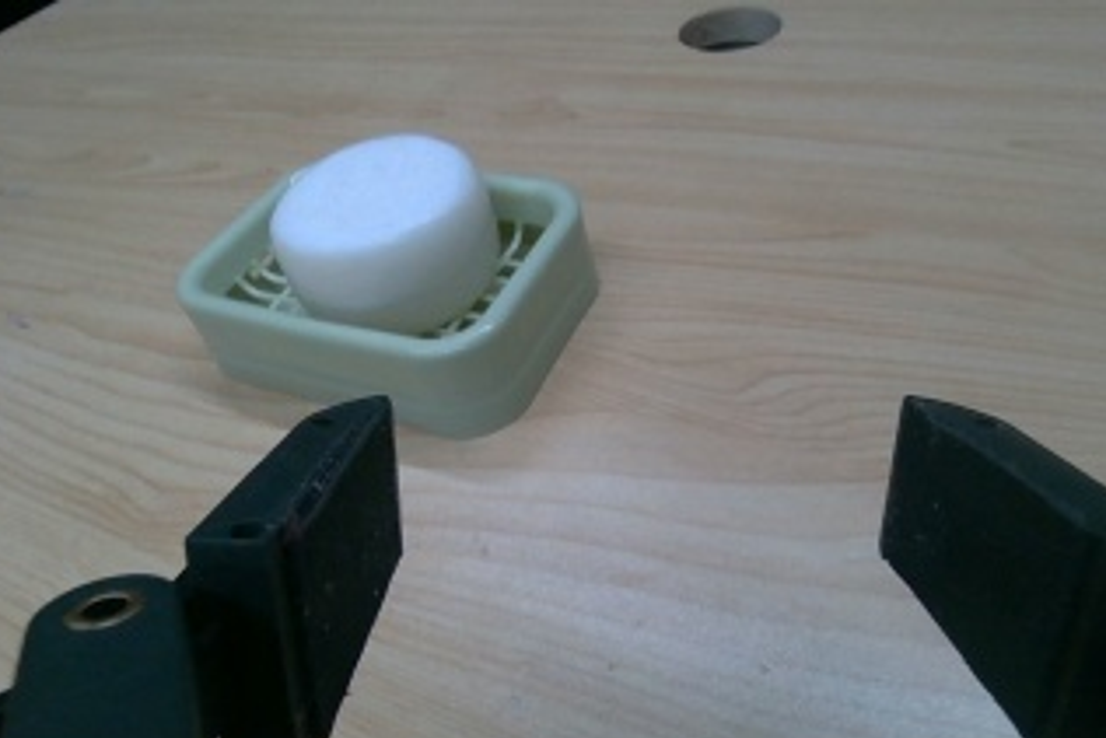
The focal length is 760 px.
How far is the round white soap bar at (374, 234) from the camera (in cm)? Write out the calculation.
Actual size ≈ 6.5 cm
Endpoints: (271, 234), (495, 234)
Size in pixels = 495 - 271 = 224 px
Distance = focal length · actual size / size in pixels = 760 · 6.5 / 224 = 22.1 cm
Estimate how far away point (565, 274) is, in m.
0.232
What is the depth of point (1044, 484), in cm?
7.6
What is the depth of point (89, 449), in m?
0.248
